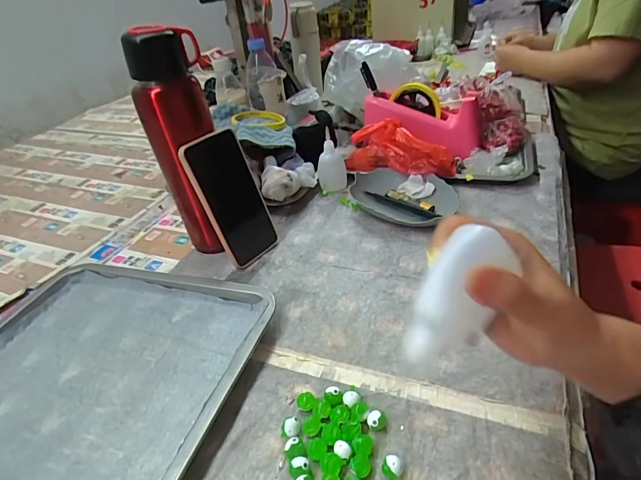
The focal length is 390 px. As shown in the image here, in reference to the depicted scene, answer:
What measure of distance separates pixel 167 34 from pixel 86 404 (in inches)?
14.85

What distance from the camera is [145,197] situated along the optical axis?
71.1 centimetres

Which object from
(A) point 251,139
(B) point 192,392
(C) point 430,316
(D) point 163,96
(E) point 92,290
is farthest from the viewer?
(A) point 251,139

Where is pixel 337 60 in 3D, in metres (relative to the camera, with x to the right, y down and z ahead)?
(0.031, -0.312, 0.691)

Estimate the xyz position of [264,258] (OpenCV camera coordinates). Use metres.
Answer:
(-0.073, 0.025, 0.521)

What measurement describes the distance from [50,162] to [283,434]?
2.871 ft

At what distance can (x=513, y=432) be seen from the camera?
29.2 cm

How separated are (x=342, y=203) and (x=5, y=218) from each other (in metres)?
0.589

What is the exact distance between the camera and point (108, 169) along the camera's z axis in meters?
0.831

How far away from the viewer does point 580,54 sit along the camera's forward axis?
0.832m

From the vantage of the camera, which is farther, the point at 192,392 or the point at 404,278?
the point at 404,278

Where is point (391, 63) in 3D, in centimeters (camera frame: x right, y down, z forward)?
(12.0, -29.6, 66.4)

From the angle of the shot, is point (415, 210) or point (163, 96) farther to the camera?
point (415, 210)

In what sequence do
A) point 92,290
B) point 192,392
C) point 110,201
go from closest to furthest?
point 192,392
point 92,290
point 110,201

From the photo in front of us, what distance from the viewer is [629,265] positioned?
785 mm

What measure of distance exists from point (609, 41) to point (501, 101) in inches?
13.70

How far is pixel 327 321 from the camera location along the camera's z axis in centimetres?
41.5

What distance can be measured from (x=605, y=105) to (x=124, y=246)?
103.0 centimetres

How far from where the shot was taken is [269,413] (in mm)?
337

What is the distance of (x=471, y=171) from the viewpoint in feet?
1.898

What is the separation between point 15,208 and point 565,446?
2.899ft

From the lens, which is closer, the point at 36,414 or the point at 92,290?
the point at 36,414

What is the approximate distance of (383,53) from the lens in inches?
25.27
